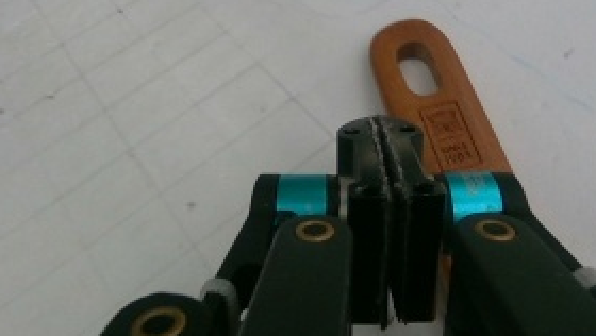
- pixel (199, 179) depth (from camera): 134 millimetres.
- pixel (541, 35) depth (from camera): 137 millimetres.
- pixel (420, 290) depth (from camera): 76 millimetres.
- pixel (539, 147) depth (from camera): 120 millimetres.
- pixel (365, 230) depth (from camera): 75 millimetres.
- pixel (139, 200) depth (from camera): 133 millimetres.
